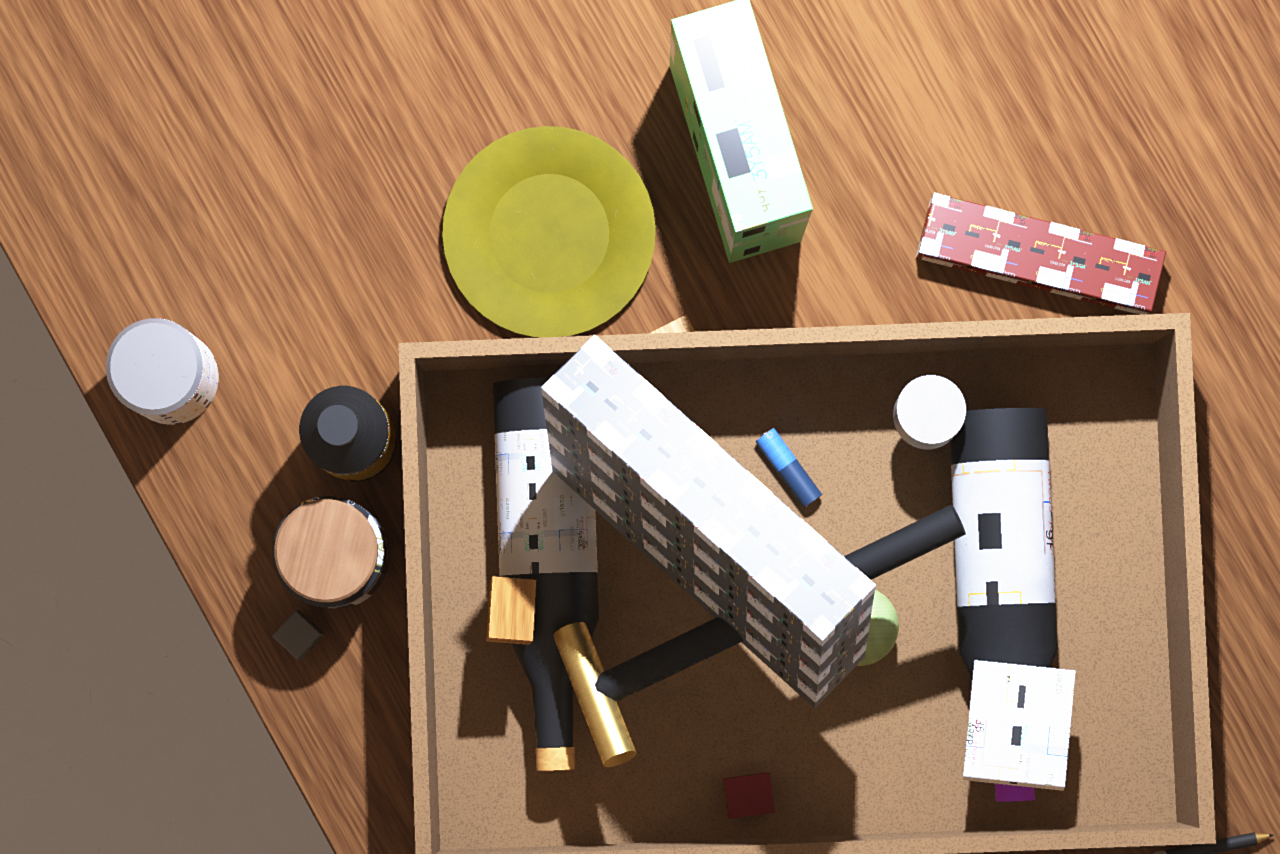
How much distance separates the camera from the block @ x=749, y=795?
~2.83m
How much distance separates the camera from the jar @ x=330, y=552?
~2.76m
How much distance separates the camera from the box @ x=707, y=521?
~2.57m
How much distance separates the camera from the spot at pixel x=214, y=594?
~2.86m
